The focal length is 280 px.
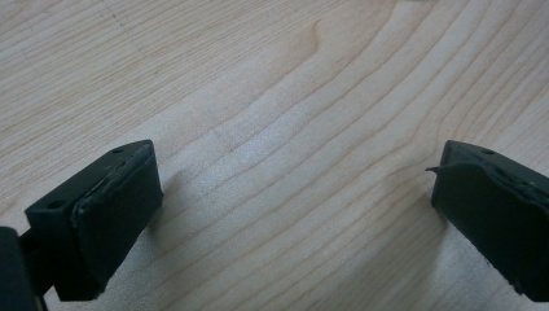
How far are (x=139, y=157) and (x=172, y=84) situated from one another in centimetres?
4.8

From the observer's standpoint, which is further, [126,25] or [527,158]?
[126,25]

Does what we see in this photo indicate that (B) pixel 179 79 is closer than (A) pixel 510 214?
No

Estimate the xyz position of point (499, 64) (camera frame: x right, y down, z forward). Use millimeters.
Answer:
(94, -39, 117)

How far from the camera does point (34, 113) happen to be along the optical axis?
10.8 cm

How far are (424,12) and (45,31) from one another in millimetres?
171

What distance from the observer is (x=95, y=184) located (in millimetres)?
61

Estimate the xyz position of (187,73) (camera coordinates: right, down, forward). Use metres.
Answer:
(-0.036, -0.034, 0.115)

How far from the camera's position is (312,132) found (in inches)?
4.13

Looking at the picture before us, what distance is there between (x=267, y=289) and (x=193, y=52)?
9.7 centimetres

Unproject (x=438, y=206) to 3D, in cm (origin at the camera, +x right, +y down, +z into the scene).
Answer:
(5.4, 1.7, 9.2)

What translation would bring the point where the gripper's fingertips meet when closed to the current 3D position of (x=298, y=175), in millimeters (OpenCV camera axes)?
(-2, 5, -13)

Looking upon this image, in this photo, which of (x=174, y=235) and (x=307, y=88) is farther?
(x=307, y=88)

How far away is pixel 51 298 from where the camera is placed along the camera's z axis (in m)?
0.076

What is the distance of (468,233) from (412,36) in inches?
3.49

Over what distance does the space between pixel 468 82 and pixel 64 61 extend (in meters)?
0.168

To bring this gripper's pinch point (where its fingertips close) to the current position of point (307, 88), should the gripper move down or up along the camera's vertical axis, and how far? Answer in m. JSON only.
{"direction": "up", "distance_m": 0.029}

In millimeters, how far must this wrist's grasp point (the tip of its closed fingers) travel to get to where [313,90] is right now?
29

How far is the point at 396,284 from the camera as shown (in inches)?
3.36

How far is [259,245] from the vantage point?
0.294ft

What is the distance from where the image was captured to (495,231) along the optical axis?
66mm

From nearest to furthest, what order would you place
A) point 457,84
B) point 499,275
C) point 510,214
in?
point 510,214 < point 499,275 < point 457,84

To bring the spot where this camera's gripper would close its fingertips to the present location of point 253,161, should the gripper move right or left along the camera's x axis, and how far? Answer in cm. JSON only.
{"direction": "left", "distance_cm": 1.8}

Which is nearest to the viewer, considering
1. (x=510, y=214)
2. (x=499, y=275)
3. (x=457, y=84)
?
(x=510, y=214)

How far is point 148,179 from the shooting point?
0.078 metres

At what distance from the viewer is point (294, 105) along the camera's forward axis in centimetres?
10.9

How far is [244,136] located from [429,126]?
0.070 meters
